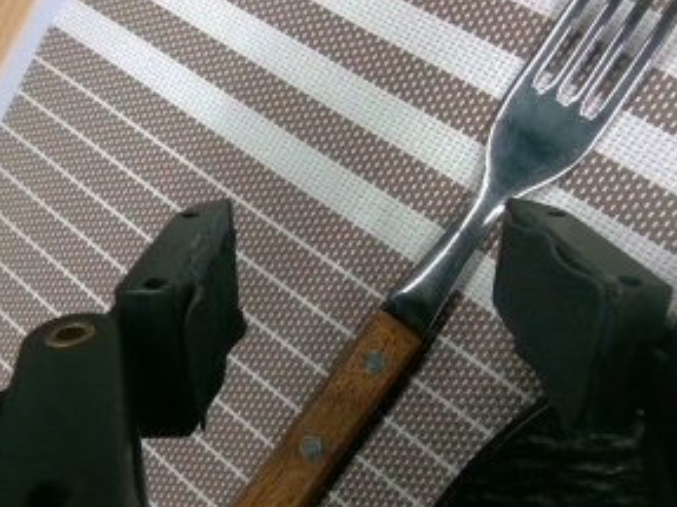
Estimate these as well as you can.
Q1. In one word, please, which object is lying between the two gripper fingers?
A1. Fork

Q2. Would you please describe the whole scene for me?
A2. A metal fork with a riveted wooden handle lies diagonally on a brown and white striped woven mat. Two dark gripper fingers reach in from the left and right sides, and part of a black, curved-edged object with a textured surface shows at the bottom right.

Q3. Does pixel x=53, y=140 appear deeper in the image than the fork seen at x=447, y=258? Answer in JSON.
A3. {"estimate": true}

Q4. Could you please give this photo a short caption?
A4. Fork on a striped placemat

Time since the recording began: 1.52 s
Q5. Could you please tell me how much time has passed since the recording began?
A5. 1.52 seconds have passed since the recording began.

